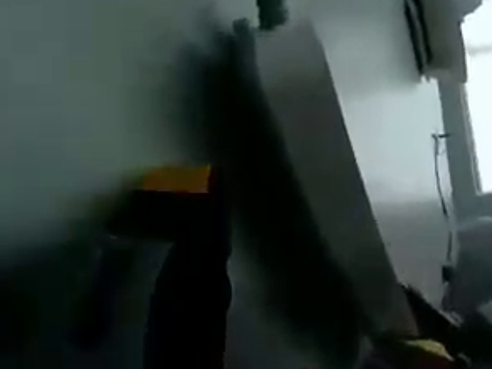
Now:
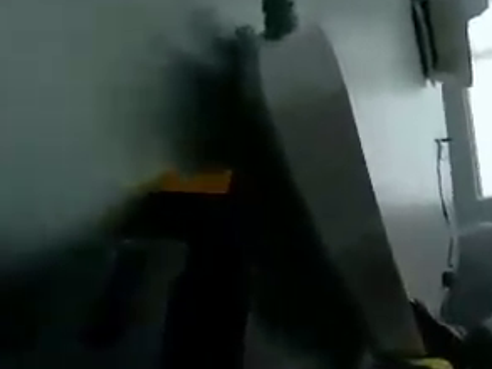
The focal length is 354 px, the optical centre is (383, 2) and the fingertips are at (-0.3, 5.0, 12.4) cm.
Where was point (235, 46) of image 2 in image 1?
[233, 40]
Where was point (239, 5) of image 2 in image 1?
[235, 1]
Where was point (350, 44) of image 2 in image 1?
[342, 44]
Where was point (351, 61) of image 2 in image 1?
[343, 61]
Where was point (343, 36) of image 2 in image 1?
[335, 36]
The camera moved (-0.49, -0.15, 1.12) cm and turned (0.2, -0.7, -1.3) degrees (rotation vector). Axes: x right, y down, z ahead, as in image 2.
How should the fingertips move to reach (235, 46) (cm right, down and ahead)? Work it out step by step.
In image 1: (233, 40)
Lens distortion: too large to triangulate
Estimated depth ≈ 13.6 cm
Right of the camera ≈ -6.1 cm
Down from the camera ≈ 1.8 cm
From the fingertips = (right, down, depth) - fingertips = (-6.1, 1.8, 13.6) - (-0.3, 5.0, 12.4) = (-5.8, -3.2, 1.2) cm
Between the fingers? no
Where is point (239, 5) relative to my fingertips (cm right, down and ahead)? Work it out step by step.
In image 1: (235, 1)
Lens distortion: small
With the camera's turn undone = (235, 1) rotated by (-0.2, 0.7, 1.3) degrees = (240, -1)
Parallax in y = -1 - 5 = -6 px, too small to triangulate
Estimated depth ≈ 14.4 cm
Right of the camera ≈ -6.2 cm
Down from the camera ≈ 0.1 cm
From the fingertips = (right, down, depth) - fingertips = (-6.2, 0.1, 14.4) - (-0.3, 5.0, 12.4) = (-5.9, -4.9, 2.0) cm
Between the fingers? no
